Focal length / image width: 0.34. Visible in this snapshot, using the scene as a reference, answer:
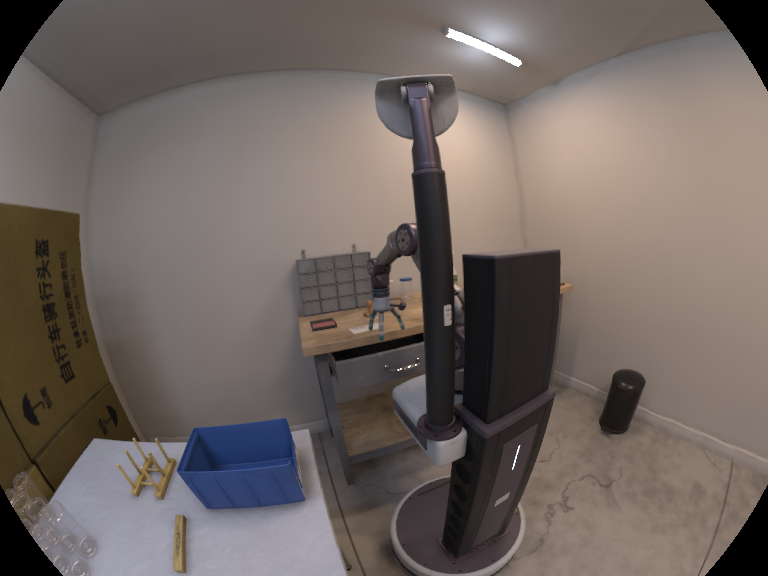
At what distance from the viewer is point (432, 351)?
0.396 meters

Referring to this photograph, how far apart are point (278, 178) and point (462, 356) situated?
4.379 feet

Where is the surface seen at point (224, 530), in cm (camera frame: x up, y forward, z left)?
(-45.9, 26.8, 30.2)

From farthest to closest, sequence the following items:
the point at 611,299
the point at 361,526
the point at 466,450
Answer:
the point at 611,299, the point at 361,526, the point at 466,450

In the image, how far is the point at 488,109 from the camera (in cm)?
173.3

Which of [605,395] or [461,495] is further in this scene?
[605,395]

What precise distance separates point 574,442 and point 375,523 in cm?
123.9

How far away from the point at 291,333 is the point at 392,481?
102.5 centimetres

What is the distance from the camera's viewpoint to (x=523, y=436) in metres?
0.419

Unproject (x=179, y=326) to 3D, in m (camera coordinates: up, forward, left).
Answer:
(-0.228, 1.197, 1.212)

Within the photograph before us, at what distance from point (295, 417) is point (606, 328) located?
7.332ft

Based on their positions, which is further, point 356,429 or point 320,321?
point 356,429

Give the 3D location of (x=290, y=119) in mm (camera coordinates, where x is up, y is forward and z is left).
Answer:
(1011, 1263, 561)

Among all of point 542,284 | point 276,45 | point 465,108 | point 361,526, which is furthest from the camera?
point 465,108

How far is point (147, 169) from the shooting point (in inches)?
38.71

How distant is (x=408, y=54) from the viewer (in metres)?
1.167

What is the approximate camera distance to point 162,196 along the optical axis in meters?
1.059

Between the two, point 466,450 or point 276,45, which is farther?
point 276,45

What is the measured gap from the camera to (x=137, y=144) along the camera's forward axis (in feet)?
2.997

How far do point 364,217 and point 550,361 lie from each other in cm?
130.2

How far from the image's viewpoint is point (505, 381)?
15.15 inches

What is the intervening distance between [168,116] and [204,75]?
34.0cm

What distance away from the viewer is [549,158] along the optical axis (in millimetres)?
1560
